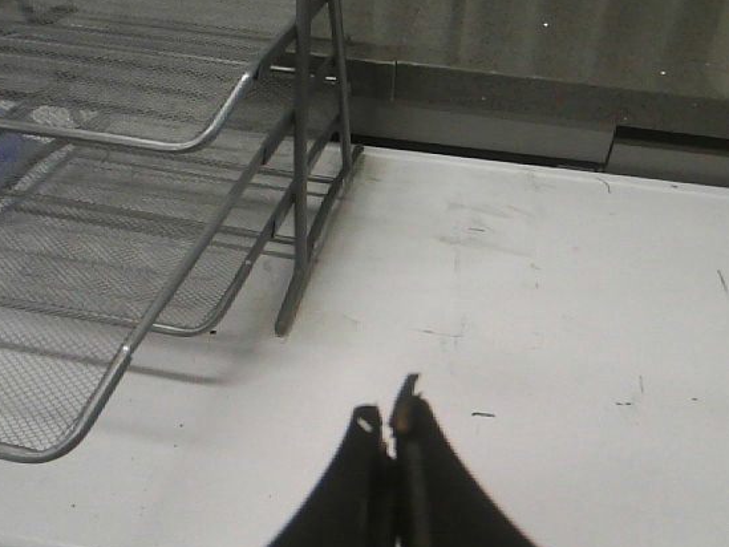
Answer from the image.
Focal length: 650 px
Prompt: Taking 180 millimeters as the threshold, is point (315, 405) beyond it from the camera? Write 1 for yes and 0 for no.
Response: 1

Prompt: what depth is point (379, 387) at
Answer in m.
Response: The camera is 0.439 meters from point (379, 387).

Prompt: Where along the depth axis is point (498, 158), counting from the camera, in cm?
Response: Roughly 68.2 centimeters from the viewpoint.

